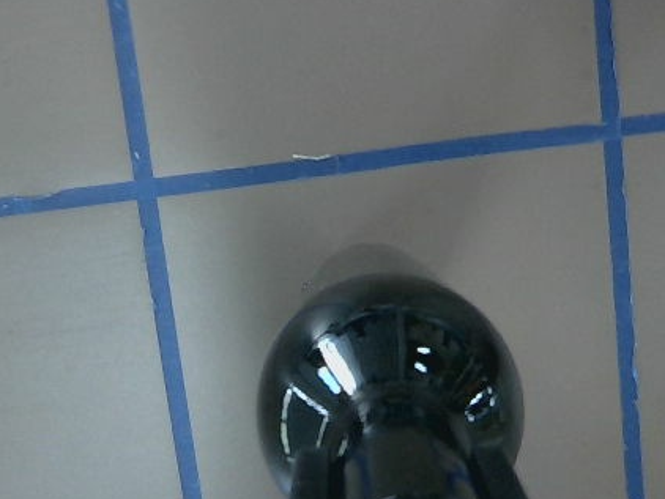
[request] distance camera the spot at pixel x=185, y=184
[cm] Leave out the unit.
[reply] 37.2
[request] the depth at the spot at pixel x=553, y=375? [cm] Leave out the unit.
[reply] 39.3
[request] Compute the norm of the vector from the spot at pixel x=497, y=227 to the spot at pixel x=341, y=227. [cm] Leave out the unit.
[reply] 8.2
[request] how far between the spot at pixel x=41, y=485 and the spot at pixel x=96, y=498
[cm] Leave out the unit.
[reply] 3.0
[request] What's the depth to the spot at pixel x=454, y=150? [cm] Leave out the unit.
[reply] 37.3
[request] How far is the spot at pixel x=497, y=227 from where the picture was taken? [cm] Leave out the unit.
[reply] 38.0
